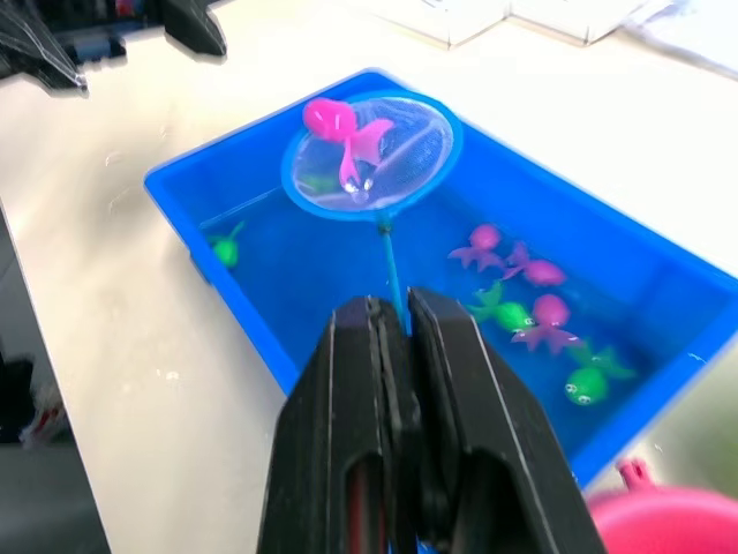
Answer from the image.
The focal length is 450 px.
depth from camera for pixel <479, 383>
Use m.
Around 0.062 meters.
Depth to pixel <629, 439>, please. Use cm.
I'd estimate 16.3 centimeters.
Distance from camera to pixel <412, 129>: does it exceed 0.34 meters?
no
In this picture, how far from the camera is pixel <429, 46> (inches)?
Roughly 21.0 inches.
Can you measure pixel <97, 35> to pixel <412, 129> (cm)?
About 19.8 centimeters apart.
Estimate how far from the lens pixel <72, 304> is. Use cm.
About 33.1 centimeters.
